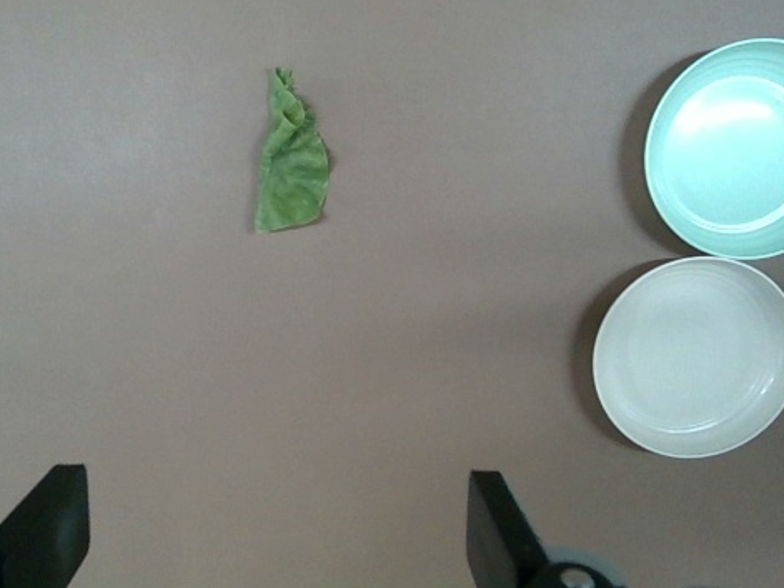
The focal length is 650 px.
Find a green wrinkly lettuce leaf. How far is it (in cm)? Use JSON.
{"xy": [293, 164], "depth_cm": 60.0}
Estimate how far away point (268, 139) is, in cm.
60.8
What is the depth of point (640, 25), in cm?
58.9
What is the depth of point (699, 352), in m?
0.623
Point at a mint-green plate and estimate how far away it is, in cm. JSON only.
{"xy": [744, 155], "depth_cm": 59.4}
